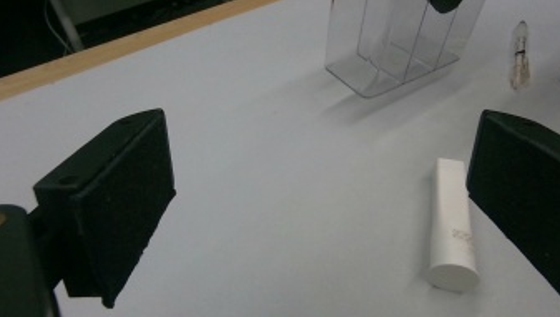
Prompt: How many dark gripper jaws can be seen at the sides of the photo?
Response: Two jaws

Prompt: Guess how far the white tube at pixel (x=451, y=221) is from the lens. Reply in plain English.
Response: The white tube at pixel (x=451, y=221) lies at roughly 8.3 inches from the camera.

Prompt: Depth estimate for the spot at (x=316, y=292), please. Reply in plain English.
Response: In this image, the depth of the spot at (x=316, y=292) is roughly 8.3 inches.

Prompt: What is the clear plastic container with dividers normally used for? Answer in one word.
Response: Storage

Prompt: Need the closer of the spot at (x=499, y=133) and the spot at (x=230, y=65) to the camera. Reply in plain English.
Response: Comparing the spot at (x=499, y=133) with the spot at (x=230, y=65), the nearer to the camera is the spot at (x=499, y=133).

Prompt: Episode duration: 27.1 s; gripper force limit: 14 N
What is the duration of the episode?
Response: The episode lasts 27.1 s.

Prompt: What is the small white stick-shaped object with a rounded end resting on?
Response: A pale tabletop

